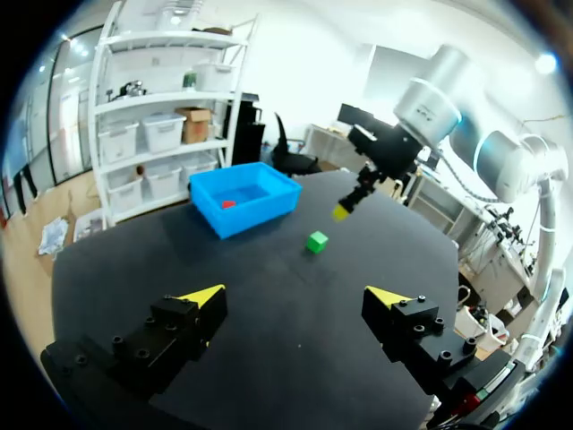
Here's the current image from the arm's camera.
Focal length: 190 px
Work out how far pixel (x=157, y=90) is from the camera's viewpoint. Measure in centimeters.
97 cm

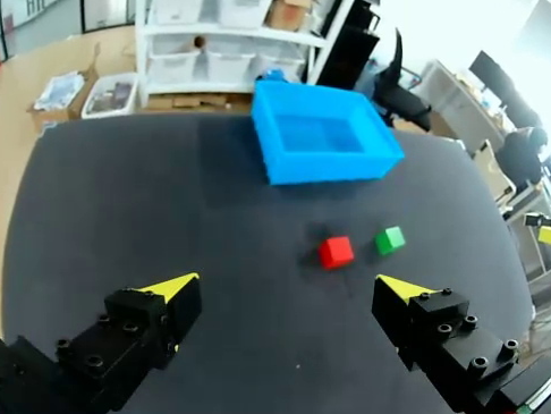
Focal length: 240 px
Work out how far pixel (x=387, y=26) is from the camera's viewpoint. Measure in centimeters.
151 cm

